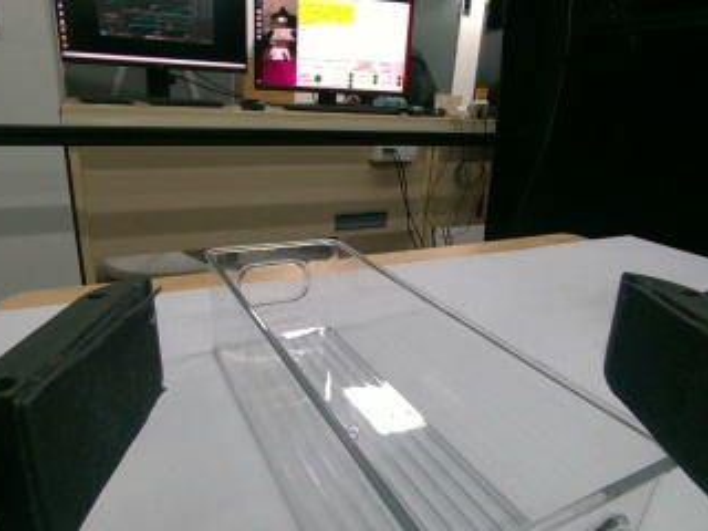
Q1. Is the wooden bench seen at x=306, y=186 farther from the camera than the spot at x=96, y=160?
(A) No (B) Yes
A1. (B)

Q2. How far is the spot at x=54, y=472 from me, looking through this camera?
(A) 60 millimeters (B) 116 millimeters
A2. (A)

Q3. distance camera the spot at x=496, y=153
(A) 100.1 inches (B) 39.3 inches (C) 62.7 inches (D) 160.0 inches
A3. (C)

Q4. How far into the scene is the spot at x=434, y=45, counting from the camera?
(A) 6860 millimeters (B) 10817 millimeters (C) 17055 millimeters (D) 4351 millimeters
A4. (D)

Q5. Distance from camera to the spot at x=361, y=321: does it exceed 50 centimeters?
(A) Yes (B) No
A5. (B)

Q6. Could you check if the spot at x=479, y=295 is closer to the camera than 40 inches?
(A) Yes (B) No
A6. (A)

